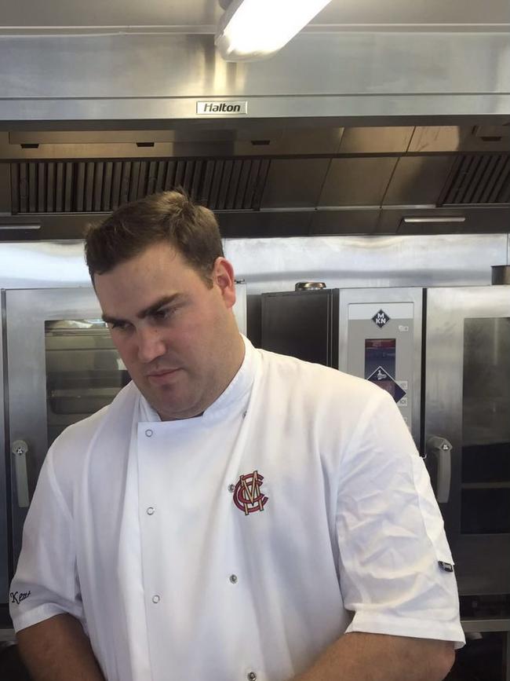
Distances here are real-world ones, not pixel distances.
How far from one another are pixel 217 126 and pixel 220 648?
1658 millimetres

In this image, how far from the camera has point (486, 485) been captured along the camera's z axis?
8.80 feet

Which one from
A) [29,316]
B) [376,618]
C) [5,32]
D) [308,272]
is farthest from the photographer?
[308,272]

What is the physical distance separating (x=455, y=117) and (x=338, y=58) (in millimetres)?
437

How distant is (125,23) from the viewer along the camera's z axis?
2125 millimetres

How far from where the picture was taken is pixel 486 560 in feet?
8.93

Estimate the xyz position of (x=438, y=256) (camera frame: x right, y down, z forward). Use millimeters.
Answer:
(857, -393, 3359)

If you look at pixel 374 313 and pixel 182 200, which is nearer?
pixel 182 200

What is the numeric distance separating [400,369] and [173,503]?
1.48 meters

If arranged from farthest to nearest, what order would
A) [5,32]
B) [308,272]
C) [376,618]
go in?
1. [308,272]
2. [5,32]
3. [376,618]

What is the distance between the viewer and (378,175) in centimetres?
310

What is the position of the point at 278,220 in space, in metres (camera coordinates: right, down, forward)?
(0.10, -0.54, 3.22)

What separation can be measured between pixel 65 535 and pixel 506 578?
1969mm

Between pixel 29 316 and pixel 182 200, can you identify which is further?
pixel 29 316

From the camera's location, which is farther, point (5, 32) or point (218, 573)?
point (5, 32)

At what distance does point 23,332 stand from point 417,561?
1842 mm

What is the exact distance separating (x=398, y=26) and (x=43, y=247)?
69.8 inches

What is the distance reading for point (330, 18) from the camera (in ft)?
6.99

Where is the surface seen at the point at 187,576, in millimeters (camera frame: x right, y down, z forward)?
(-120, 421, 1284)

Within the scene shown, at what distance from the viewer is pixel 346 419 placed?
50.4 inches

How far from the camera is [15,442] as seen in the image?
2.60 meters

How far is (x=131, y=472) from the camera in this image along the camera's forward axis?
1.36 meters

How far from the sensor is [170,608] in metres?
1.27
